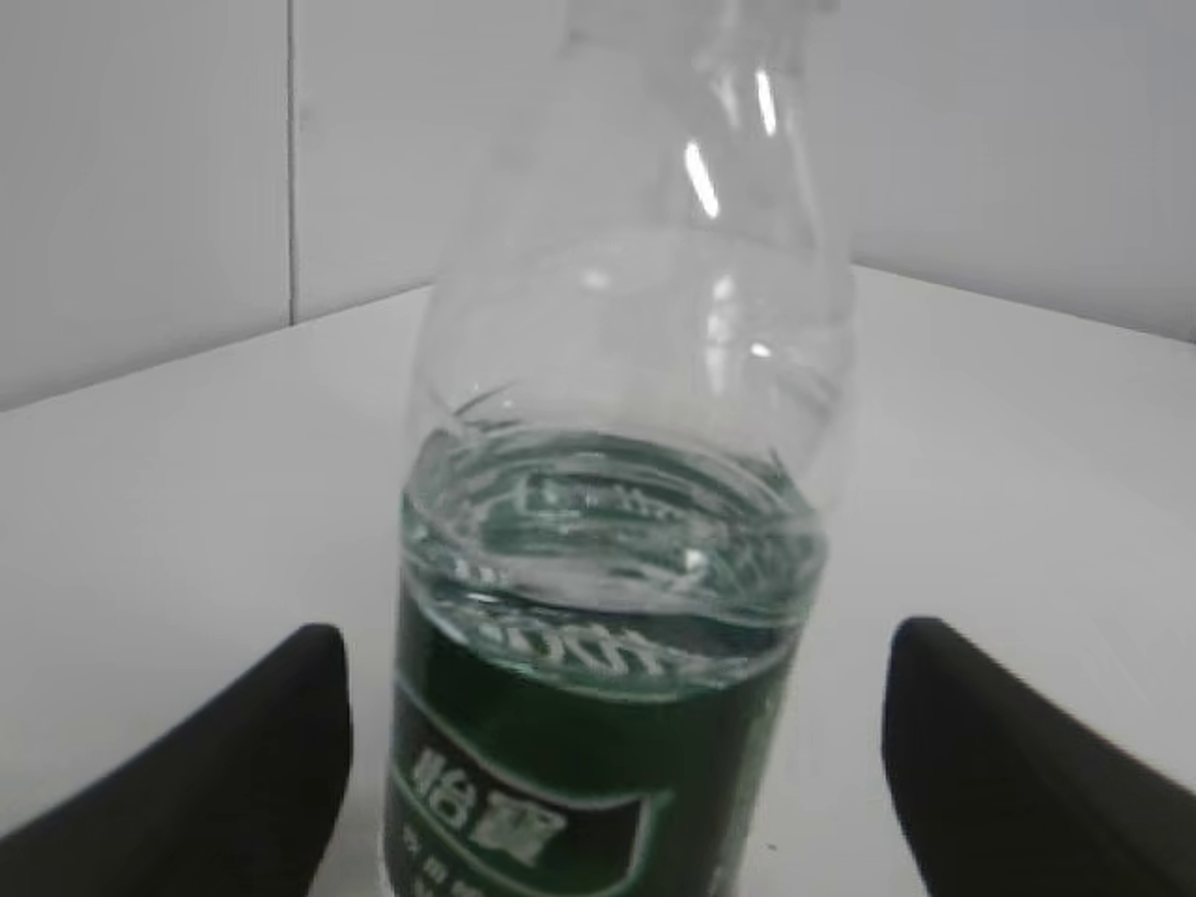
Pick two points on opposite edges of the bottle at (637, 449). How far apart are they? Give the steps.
True size ~ 16.5 cm
Opposite edges: (410, 436), (837, 462)
Size in the image = sqrt((837 - 410)**2 + (462 - 436)**2) = 428 px
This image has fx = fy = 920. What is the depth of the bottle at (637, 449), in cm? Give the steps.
Depth = focal length * true size / size in the image = 920 * 16.5 / 428 = 35.5 cm
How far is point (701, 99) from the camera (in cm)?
62.9
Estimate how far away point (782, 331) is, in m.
0.50
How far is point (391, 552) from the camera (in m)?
0.27
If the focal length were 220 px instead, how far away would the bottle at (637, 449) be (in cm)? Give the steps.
Depth = focal length * true size / size in the image = 220 * 16.5 / 428 = 8.5 cm
